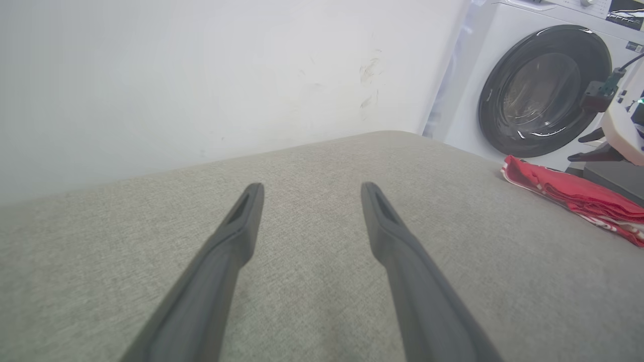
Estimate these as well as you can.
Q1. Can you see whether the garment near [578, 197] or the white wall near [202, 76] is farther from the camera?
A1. the white wall

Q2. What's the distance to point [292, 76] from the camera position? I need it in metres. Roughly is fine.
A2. 0.52 metres

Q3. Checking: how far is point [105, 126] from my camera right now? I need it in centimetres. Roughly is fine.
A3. 33 centimetres

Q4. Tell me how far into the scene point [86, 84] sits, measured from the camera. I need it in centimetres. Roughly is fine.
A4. 30 centimetres

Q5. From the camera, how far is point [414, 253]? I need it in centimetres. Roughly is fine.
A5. 7 centimetres

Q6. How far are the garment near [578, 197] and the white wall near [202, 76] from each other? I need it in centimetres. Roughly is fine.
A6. 58 centimetres

